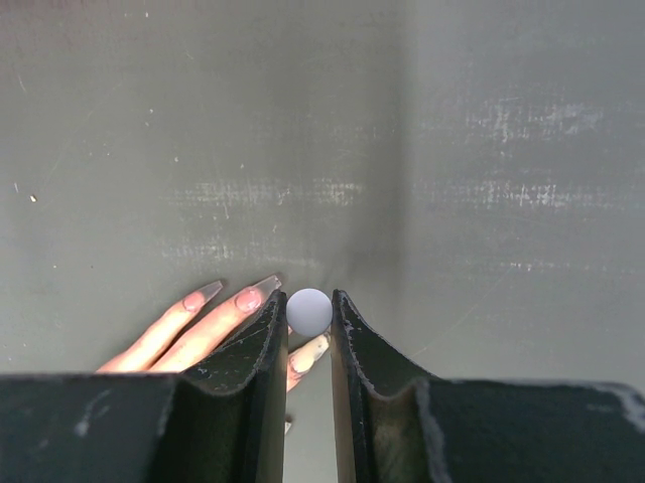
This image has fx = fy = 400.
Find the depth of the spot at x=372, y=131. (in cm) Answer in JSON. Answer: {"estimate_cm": 15.5}
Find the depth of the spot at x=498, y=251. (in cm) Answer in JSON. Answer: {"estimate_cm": 15.6}
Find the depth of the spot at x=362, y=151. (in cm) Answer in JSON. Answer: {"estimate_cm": 15.8}
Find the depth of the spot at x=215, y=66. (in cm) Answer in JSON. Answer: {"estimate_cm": 16.2}
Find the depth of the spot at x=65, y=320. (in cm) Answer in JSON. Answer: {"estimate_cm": 22.9}
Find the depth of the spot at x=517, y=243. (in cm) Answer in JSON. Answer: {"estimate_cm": 15.4}
